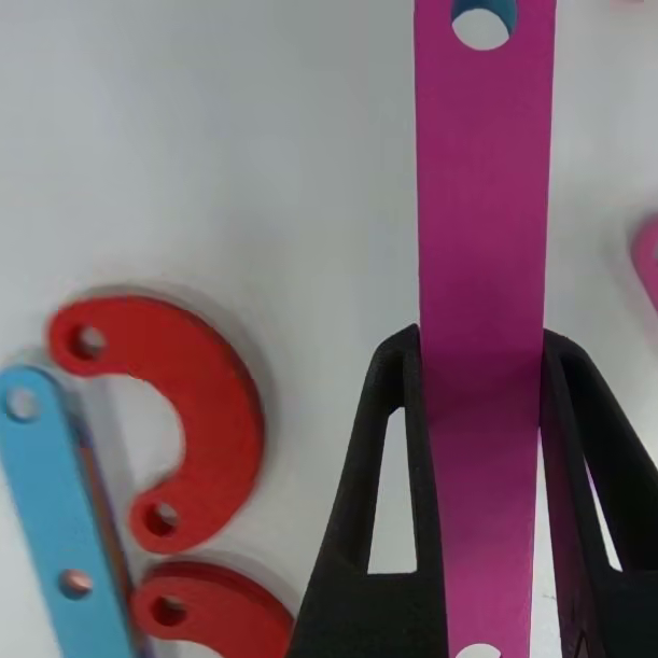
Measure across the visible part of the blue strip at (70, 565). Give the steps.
True span ≈ 2.1 cm
Opposite edges: (37, 576), (108, 554)
Apparent span = sqrt((108 - 37)^2 + (576 - 554)^2) = 74 px
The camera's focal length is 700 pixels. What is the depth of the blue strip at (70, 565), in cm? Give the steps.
Depth = focal length * true span / apparent span = 700 * 2.1 / 74 = 19.9 cm
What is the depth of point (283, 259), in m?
0.178
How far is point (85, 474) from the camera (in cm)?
18.5
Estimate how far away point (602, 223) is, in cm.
17.3
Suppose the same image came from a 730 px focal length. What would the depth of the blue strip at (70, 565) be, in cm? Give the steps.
Depth = focal length * true span / apparent span = 730 * 2.1 / 74 = 20.7 cm
